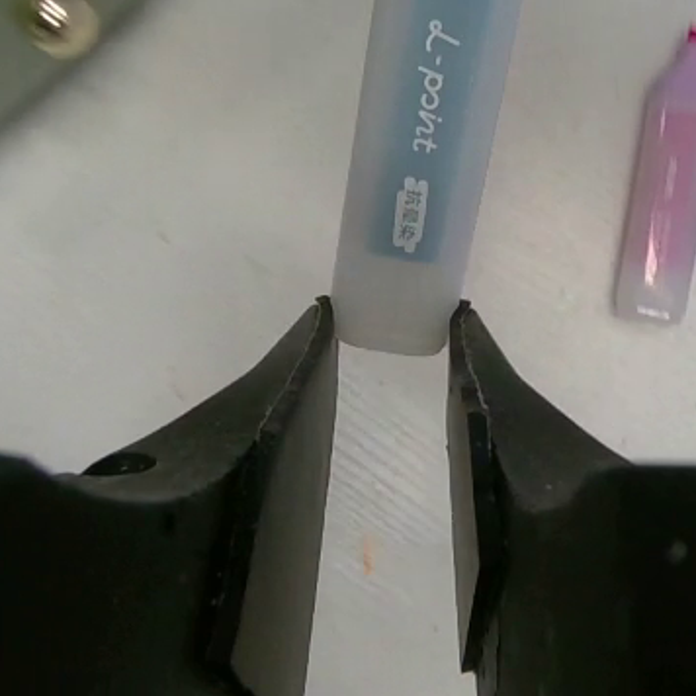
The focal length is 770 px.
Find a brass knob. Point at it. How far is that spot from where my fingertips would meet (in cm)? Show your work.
Where the fingertips would meet: at (394, 327), depth ≈ 14.9 cm
Brass knob: at (59, 16), depth ≈ 23.1 cm
Forward = object depth - fingertip depth = 23.1 - 14.9 = 8.2 cm
Right of the fingertips ≈ -10.5 cm
Down from the fingertips ≈ -8.5 cm
Straight-line distance = √(forward² + right² + down²) = √(8.2² + (-10.5)² + (-8.5)²) = 15.8 cm
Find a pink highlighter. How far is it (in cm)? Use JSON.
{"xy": [681, 112], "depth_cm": 26.0}
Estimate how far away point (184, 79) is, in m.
0.287
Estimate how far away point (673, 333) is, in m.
0.267
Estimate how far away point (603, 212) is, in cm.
27.2
